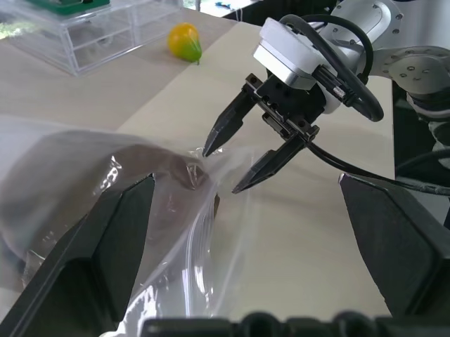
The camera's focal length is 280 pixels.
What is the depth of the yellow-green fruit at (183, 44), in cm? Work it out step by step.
True size ≈ 6.7 cm
Edge pixels: (180, 24), (187, 60)
Apparent size = √((187 - 180)² + (60 - 24)²) = 37 px
Depth = focal length · true size / apparent size = 280 · 6.7 / 37 = 50.7 cm
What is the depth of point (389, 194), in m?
0.08
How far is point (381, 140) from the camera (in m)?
0.41
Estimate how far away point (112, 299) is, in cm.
6.7
